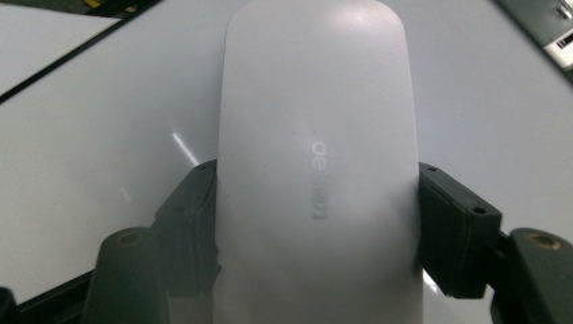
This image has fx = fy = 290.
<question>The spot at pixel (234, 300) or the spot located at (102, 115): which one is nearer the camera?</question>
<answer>the spot at pixel (234, 300)</answer>
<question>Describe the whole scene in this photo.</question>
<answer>A pale grey, smooth object with rounded corners sits between two dark gripper jaws in the middle of the view. Behind it is a glossy, light-coloured surface with bright reflections. Dark edges cross the upper corners of the picture.</answer>
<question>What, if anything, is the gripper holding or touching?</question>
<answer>The gripper is holding a pale, rounded rectangular object between its two dark jaws.</answer>
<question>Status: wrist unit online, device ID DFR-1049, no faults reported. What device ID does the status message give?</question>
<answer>The device ID is DFR-1049.</answer>
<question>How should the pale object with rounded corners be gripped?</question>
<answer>Gently, by its two long sides.</answer>
